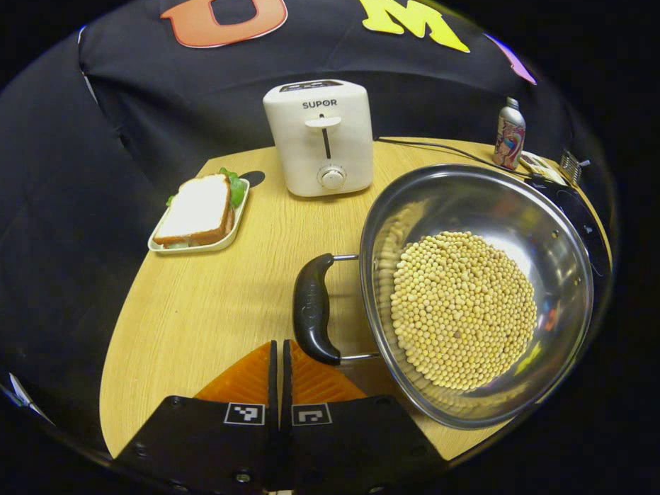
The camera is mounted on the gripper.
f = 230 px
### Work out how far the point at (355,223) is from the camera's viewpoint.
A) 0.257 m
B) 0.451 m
A) 0.257 m

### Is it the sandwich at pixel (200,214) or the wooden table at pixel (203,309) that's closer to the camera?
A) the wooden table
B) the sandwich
A) the wooden table

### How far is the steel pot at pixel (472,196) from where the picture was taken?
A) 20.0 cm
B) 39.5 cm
A) 20.0 cm

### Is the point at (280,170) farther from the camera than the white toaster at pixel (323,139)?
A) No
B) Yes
B) Yes

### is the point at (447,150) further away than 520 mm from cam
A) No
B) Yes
A) No

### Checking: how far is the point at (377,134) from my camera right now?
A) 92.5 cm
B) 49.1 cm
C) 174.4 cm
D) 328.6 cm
B) 49.1 cm

